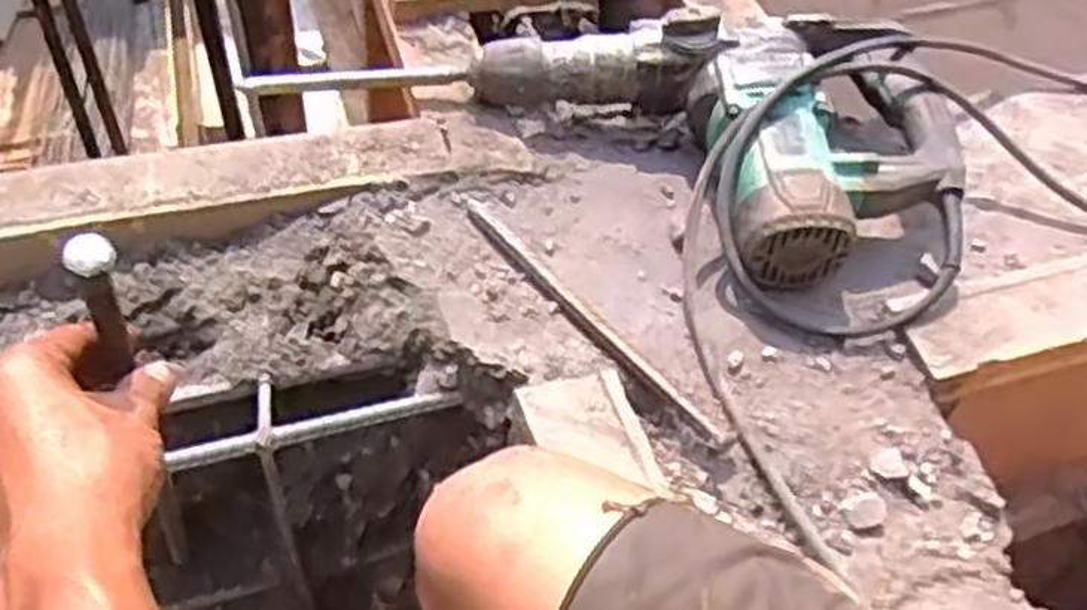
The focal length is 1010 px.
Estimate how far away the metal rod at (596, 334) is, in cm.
70.3
